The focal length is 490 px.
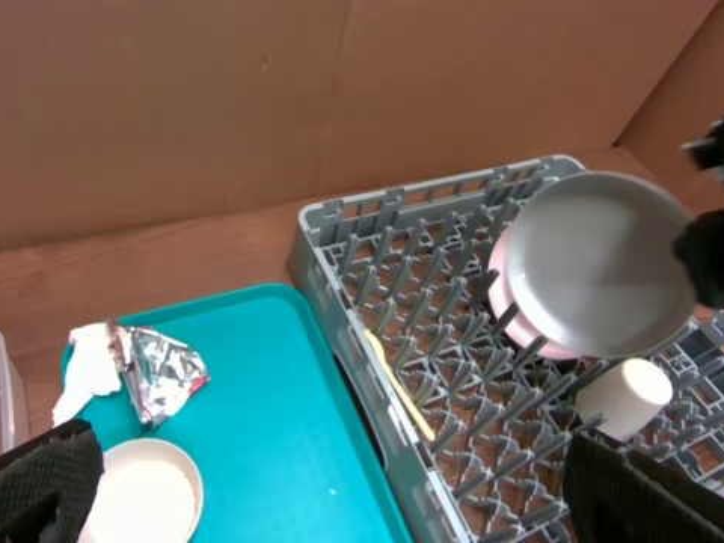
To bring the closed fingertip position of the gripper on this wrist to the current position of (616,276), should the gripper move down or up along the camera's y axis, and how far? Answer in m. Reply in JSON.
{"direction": "up", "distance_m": 0.028}

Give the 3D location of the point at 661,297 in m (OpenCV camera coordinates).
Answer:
(0.312, 0.028, 0.527)

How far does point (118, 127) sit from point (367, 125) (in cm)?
33.8

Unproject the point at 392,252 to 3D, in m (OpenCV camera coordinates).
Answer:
(0.044, -0.028, 0.728)

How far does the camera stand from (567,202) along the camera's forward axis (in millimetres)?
584

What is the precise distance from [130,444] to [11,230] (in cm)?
35.0

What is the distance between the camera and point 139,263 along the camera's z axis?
25.87 inches

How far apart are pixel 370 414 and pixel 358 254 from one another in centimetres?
25.8

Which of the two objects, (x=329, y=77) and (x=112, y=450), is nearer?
(x=112, y=450)

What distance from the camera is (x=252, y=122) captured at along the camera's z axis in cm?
63.9

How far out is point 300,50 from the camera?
0.586 meters

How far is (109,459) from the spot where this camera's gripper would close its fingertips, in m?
0.475

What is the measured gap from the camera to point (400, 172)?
32.79 inches

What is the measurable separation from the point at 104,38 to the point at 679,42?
0.892 meters

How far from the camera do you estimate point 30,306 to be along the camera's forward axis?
58.7 centimetres

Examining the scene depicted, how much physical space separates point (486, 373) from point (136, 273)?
480mm

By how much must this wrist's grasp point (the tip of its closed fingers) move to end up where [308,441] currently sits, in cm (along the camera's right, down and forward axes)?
(-5.5, 15.9, 45.9)

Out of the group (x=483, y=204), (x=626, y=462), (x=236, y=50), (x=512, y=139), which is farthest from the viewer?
(x=512, y=139)

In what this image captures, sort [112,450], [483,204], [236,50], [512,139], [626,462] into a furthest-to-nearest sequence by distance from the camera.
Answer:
[512,139] > [483,204] > [236,50] > [112,450] > [626,462]

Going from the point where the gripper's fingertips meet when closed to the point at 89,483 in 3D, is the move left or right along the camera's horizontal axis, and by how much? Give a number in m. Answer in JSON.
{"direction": "left", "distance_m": 0.045}

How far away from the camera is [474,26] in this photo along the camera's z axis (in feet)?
2.169

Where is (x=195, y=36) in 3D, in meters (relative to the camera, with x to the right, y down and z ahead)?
(-0.182, -0.256, 0.522)

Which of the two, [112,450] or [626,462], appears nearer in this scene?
[626,462]

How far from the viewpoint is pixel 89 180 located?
605 millimetres

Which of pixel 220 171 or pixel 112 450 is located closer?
pixel 112 450

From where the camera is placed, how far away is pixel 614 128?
0.985 m

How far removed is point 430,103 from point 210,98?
0.325 meters
